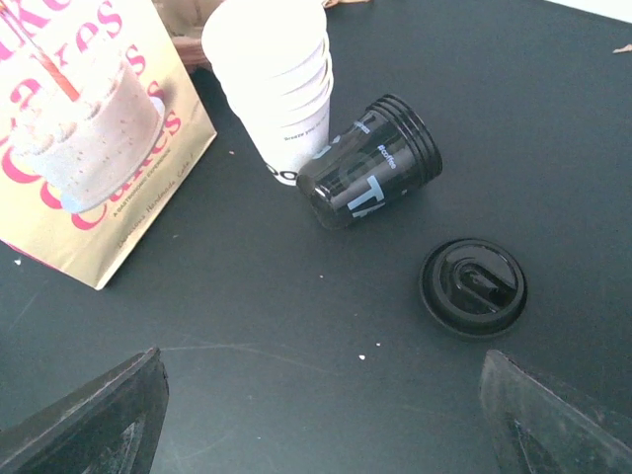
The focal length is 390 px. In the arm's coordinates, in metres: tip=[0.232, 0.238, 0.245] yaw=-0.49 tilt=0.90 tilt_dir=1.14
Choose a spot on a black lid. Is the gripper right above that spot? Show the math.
Black lid: at (471, 288)
Going straight down, the gripper lands at: (345, 407)
Offset right in the image ≈ 0.104 m
Offset up in the image ≈ 0.086 m
Image right, in the arm's axes = (cos(yaw), sin(yaw)) = (cos(-0.49), sin(-0.49)) = (0.882, -0.471)
Image up, in the arm's axes = (-sin(yaw), cos(yaw)) = (0.471, 0.882)
Move = offset right * image right + offset up * image up = 0.104 * (0.882, -0.471) + 0.086 * (0.471, 0.882) = (0.132, 0.027) m
New position = tip + move = (0.232, 0.238) + (0.132, 0.027) = (0.364, 0.265) m
Distance to move = sqrt(0.132^2 + 0.027^2) = 0.135 m
Lined up (within 0.02 m)? 0.135 >= 0.02, so no
